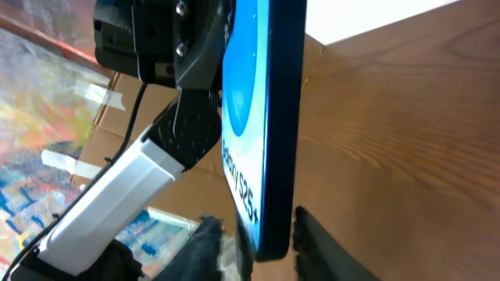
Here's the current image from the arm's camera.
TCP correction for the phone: right 0.4 centimetres, up 6.5 centimetres
